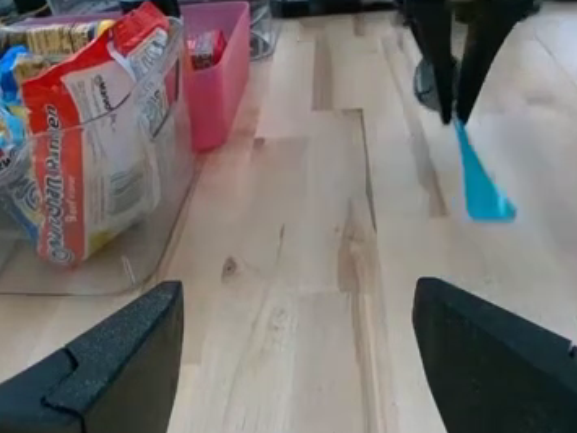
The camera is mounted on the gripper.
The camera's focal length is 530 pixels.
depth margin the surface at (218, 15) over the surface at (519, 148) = 14.4 cm
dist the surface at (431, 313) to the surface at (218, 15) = 49.0 cm
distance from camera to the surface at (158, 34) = 29.3 cm
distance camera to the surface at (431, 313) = 9.9 cm
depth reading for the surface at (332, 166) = 37.8 cm
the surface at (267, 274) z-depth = 29.4 cm
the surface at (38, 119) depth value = 23.4 cm
